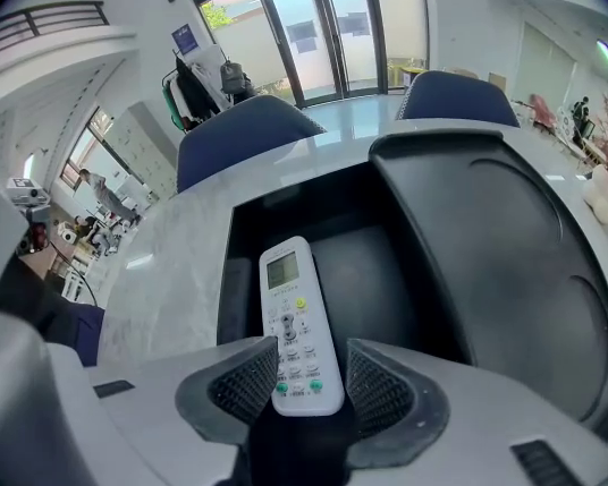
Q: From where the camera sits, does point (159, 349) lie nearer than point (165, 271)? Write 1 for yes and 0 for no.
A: 1
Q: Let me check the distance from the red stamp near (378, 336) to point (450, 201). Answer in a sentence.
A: I'd need a view that shows the red stamp, and this one doesn't.
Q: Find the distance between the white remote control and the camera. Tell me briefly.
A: Estimated at 11.2 cm.
